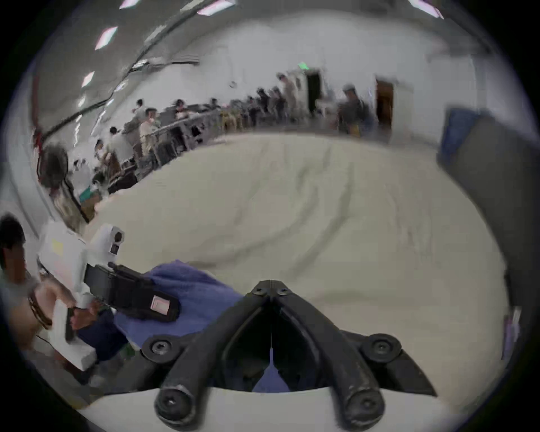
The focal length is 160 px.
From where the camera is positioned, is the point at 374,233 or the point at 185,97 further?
the point at 185,97

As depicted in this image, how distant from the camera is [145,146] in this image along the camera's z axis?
1918 mm

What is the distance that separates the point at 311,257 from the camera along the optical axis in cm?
31.5

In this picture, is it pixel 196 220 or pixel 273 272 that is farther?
pixel 196 220

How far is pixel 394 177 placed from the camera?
22.02 inches

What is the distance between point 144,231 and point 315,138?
1.166 m

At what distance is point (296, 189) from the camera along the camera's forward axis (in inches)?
20.44

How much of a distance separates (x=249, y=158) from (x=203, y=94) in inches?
354.01

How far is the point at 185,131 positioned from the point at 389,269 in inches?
76.68

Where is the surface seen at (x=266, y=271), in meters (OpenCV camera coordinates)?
(-0.007, 0.108, 0.298)

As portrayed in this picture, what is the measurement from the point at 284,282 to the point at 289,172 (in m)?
0.456

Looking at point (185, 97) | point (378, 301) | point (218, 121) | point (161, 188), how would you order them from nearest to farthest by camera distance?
point (378, 301) < point (161, 188) < point (218, 121) < point (185, 97)

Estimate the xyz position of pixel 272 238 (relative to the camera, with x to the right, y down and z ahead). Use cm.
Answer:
(0.5, 5.1, 36.6)

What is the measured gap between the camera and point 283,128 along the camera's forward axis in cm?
396.3

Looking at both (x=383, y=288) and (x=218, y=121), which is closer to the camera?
(x=383, y=288)

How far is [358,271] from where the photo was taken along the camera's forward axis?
274 millimetres

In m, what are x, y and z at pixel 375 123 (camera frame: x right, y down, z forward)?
(3.751, -3.293, 4.210)

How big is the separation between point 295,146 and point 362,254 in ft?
2.530

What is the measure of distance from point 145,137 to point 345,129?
13.761 ft

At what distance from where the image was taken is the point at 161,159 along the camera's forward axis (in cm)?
203.4

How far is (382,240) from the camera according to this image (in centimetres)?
32.3

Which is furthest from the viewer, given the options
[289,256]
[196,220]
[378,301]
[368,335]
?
[196,220]

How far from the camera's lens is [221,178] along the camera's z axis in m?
0.638
